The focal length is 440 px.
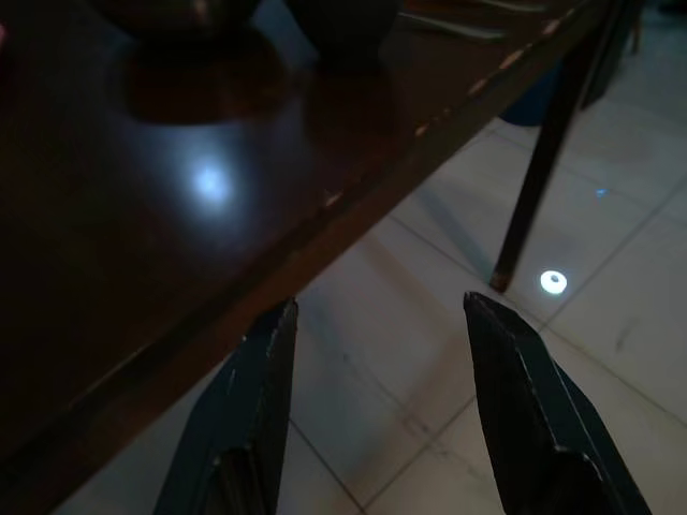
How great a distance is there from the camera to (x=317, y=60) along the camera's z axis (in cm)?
32.6

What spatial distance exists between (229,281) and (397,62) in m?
0.220

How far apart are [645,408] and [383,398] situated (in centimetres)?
47.8

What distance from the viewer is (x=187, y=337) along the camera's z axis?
0.581 ft

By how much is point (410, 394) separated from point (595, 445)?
0.826m

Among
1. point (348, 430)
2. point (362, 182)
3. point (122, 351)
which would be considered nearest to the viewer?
point (122, 351)

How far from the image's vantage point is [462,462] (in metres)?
0.769

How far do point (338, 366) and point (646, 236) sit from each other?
81.5 cm

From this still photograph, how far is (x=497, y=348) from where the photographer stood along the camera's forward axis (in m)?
0.088

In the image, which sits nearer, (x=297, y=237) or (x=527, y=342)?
(x=527, y=342)

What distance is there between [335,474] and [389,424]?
0.132 metres

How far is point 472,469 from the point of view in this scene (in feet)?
2.498

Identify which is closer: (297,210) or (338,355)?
(297,210)

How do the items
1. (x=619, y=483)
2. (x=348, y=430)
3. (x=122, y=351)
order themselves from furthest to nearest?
(x=348, y=430) > (x=122, y=351) > (x=619, y=483)

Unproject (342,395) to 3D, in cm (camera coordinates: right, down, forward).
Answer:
(-0.7, 27.2, 86.1)

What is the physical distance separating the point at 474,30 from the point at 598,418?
357 mm

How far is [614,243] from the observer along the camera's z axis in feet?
3.462

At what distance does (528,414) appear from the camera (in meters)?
0.073

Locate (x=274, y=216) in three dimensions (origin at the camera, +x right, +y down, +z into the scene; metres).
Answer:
(-0.036, -0.021, 0.219)

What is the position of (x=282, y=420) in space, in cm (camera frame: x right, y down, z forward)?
(-1.2, 3.1, 8.4)

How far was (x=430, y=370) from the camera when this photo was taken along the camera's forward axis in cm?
87.6

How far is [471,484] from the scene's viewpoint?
0.748 m

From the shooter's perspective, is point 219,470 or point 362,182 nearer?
point 219,470
